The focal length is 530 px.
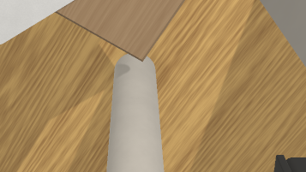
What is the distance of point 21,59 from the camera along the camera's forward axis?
1.12 meters

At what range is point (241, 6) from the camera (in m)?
1.09

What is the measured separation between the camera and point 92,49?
112.1 centimetres

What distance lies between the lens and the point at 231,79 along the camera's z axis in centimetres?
116.4

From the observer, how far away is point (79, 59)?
113.0 cm
